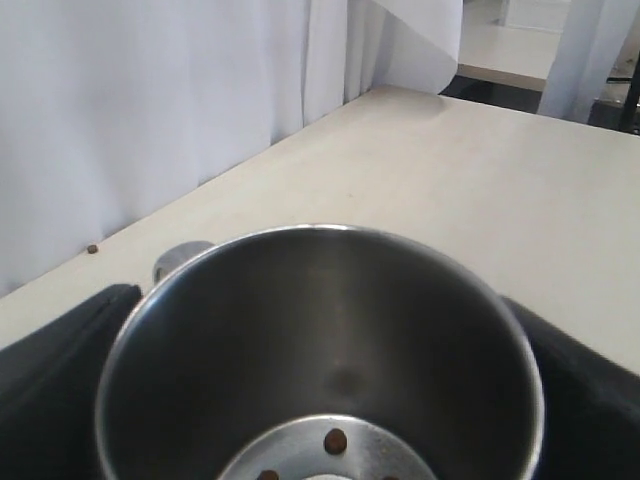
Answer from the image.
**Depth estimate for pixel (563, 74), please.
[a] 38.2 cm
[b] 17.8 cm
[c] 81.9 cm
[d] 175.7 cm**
[c] 81.9 cm

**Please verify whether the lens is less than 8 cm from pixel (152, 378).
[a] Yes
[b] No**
[b] No

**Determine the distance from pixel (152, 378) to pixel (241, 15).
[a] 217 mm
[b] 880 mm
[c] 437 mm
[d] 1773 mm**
[c] 437 mm

